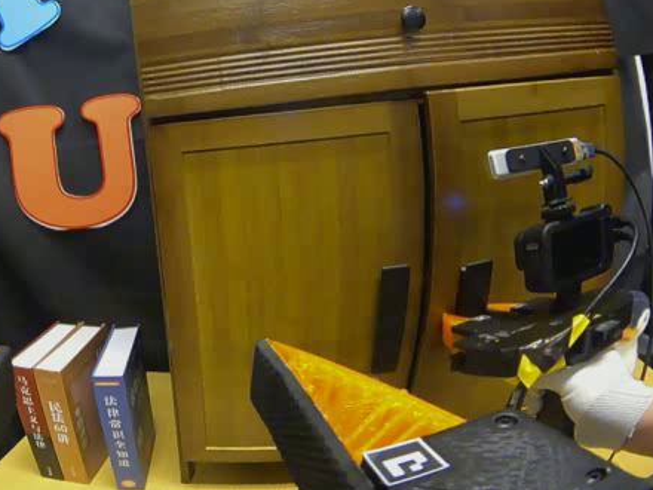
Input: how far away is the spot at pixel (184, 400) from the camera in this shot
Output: roughly 532 millimetres
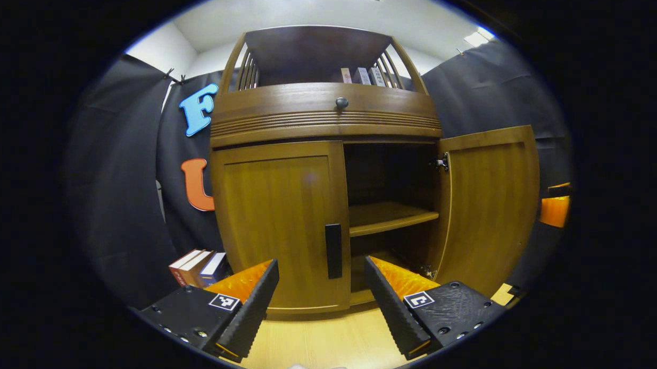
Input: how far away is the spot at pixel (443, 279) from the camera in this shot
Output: roughly 324 millimetres
